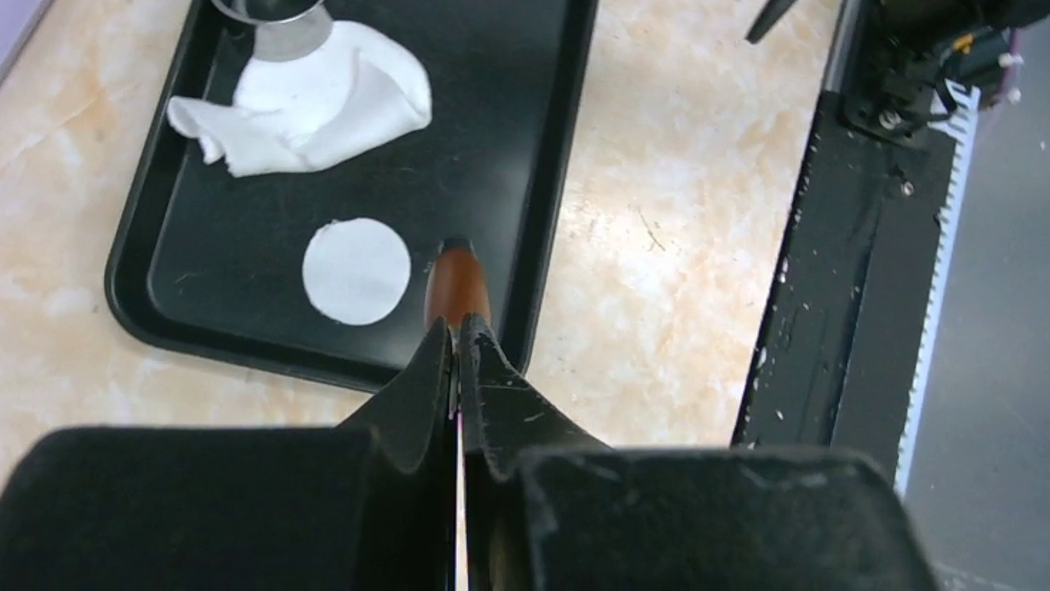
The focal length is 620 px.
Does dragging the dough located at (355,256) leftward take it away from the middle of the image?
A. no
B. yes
B. yes
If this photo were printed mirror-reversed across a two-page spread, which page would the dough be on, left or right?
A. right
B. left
A. right
